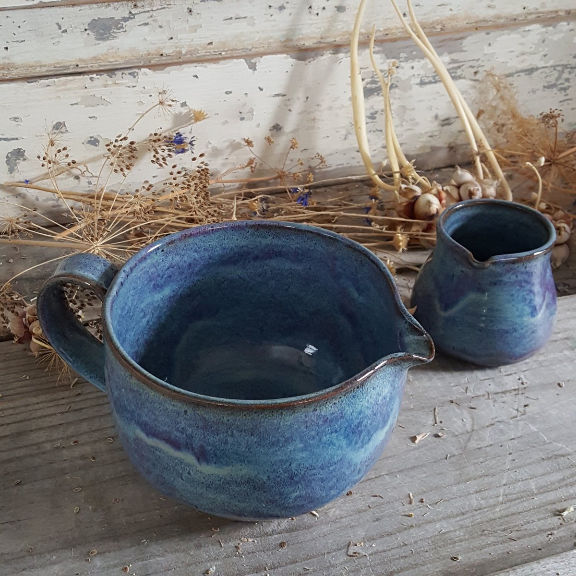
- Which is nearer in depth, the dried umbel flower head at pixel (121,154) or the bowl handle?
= bowl handle
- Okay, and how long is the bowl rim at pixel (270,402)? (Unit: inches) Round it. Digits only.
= 5
